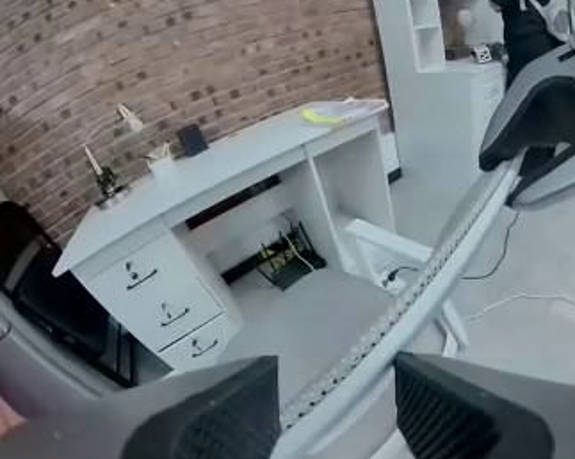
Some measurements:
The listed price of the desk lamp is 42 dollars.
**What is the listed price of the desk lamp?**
The listed price of the desk lamp is 42 dollars.

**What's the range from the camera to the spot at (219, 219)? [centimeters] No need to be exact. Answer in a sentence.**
The range from the camera to the spot at (219, 219) is 131 centimeters.

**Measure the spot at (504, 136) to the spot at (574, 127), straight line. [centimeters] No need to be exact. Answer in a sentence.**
Taking depth into account, the spot at (504, 136) and the spot at (574, 127) are 6 centimeters apart.

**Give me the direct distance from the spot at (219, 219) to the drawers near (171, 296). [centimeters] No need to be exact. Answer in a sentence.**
The direct distance between the spot at (219, 219) and the drawers near (171, 296) works out to 51 centimeters.

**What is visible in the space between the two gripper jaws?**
A pale, curved frame with a textured edge is visible between the jaws.

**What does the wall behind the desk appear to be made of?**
Brick

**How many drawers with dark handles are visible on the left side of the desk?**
Three drawers

